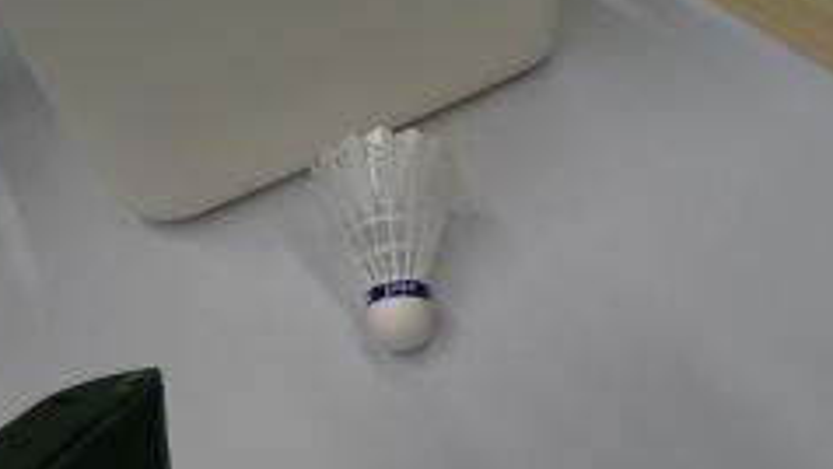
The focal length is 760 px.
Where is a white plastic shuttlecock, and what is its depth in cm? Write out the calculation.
Pixel: (376, 169)
Opposite edges: (372, 131), (396, 346)
Apparent size = sqrt((396 - 372)^2 + (346 - 131)^2) = 216 px
Physical size ≈ 8.3 cm
Distance = focal length * physical size / apparent size = 760 * 8.3 / 216 = 29.2 cm
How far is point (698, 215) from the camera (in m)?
0.340
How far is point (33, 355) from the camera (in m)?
0.311
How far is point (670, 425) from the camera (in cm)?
27.6
